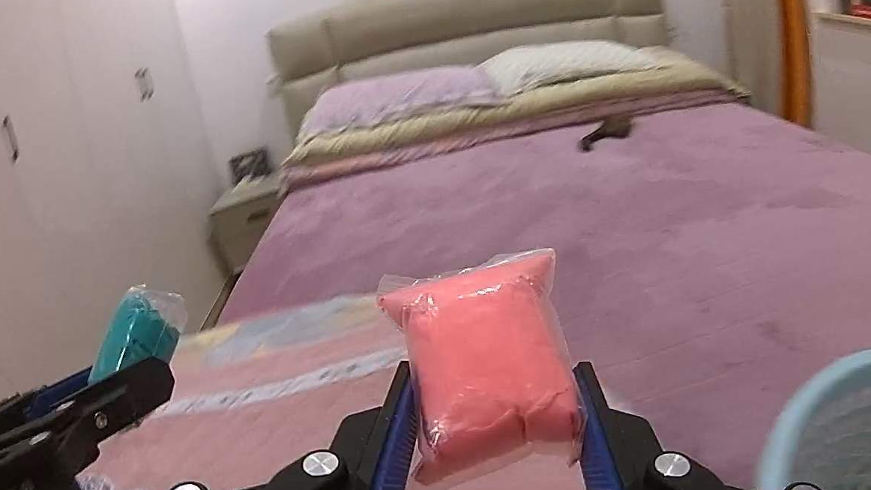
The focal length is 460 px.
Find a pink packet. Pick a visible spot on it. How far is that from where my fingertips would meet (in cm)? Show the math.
Where the fingertips would meet: pixel (502, 394), depth ≈ 12.9 cm
Pink packet: pixel (491, 371), depth ≈ 11.4 cm
Forward = object depth - fingertip depth = 11.4 - 12.9 = -1.5 cm
Right of the fingertips ≈ -0.3 cm
Down from the fingertips ≈ -1.0 cm
Straight-line distance = sqrt(forward^2 + right^2 + down^2) = sqrt((-1.5)^2 + (-0.3)^2 + (-1.0)^2) = 1.8 cm
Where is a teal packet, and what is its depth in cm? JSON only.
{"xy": [131, 331], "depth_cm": 13.3}
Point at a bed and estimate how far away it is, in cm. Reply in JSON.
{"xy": [687, 229], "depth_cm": 80.0}
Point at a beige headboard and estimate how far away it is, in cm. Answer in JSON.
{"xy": [462, 19], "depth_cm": 185.0}
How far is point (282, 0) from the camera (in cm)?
178.3
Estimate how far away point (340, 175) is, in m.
1.428
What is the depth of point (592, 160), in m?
1.198
